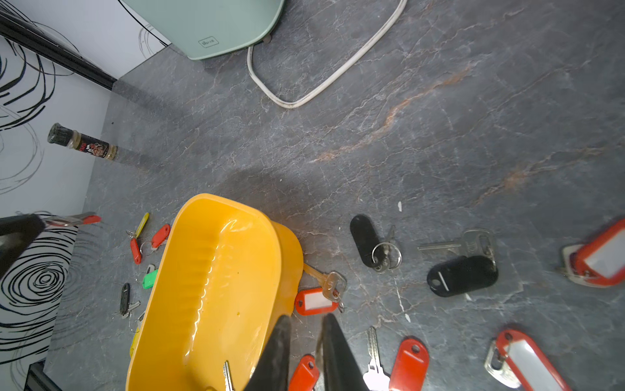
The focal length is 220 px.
[request] Which side of the photo is the red-tagged key at column 411, row 360 not on, left or right?
a. left
b. right
[reply] a
[request] Once the picture is given a quarter turn to the left, is the red-tagged key at column 411, row 360 positioned higher or lower than the labelled red tag at column 311, row 302?
a. higher
b. lower
[reply] a
